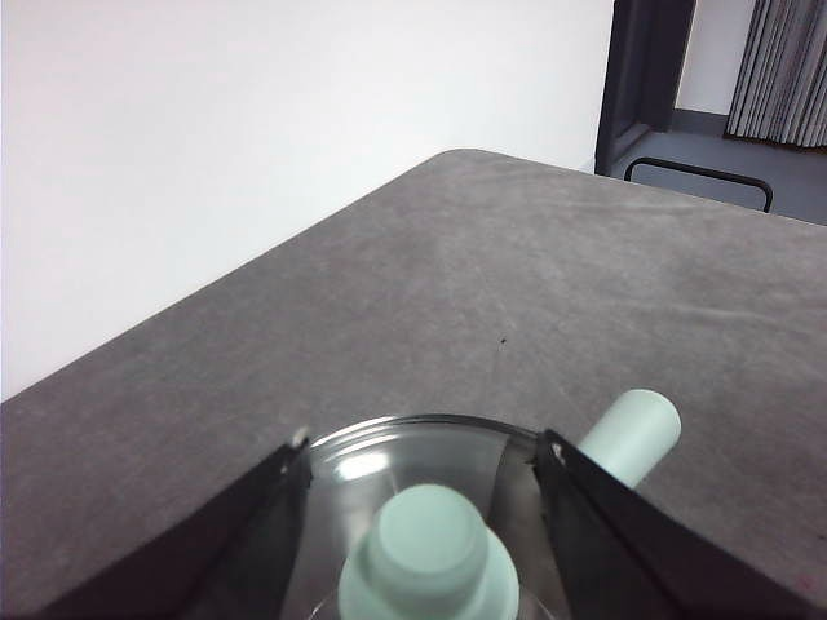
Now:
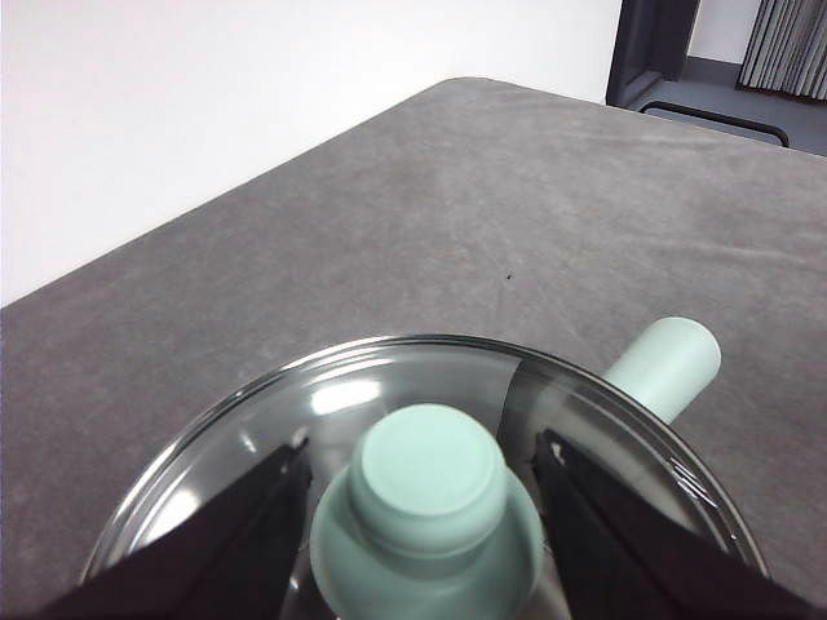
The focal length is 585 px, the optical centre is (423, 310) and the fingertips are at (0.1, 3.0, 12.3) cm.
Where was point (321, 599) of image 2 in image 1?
out of view
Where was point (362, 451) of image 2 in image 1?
[378, 525]
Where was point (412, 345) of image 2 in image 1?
[416, 423]
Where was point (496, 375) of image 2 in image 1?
[488, 448]
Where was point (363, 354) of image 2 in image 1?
[376, 432]
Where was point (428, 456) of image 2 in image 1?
[428, 528]
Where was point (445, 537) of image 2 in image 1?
[441, 590]
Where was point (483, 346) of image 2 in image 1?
[477, 424]
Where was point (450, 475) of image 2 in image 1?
[444, 543]
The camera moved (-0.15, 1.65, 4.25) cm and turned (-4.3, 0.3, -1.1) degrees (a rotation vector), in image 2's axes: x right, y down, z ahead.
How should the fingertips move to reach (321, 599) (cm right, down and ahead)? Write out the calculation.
Same point in image 1: out of view, so can't triangulate
Estimated depth ≈ 13.2 cm
Right of the camera = (x − centre x) × depth ÷ focal length = (321 − 423) × 13.2 ÷ 585 = -2.3 cm
Down from the camera = (y − centre y) × depth ÷ focal length = (599 − 310) × 13.2 ÷ 585 = 6.5 cm
From the fingertips = (right, down, depth) − fingertips = (-2.3, 6.5, 13.2) − (0.1, 3.0, 12.3) = (-2.4, 3.5, 0.9) cm
Between the fingers? no
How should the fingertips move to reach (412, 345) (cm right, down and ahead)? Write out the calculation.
Same point in image 1: (416, 423)
Lens distortion: small
With the camera's turn undone = (416, 423) rotated by (4.3, -0.3, 1.1) degrees = (411, 378)
Shift in y = 378 − 345 = 33 px
Pixels from centre = 378 − 310 = 68 px
Depth = (focal length × move down − pixels from centre × move ahead) ÷ shift = (585 × 1.65 − 68 × 4.25) ÷ 33 = (965.25 − 289) ÷ 33 = 676.25 ÷ 33 = 20.5 cm
Right of the camera = (x − centre x) × depth ÷ focal length = (412 − 423) × 20.5 ÷ 585 = -0.4 cm
Down from the camera = (y − centre y) × depth ÷ focal length = (345 − 310) × 20.5 ÷ 585 = 1.2 cm
From the fingertips = (right, down, depth) − fingertips = (-0.4, 1.2, 20.5) − (0.1, 3.0, 12.3) = (-0.5, -1.8, 8.2) cm
Between the fingers? no
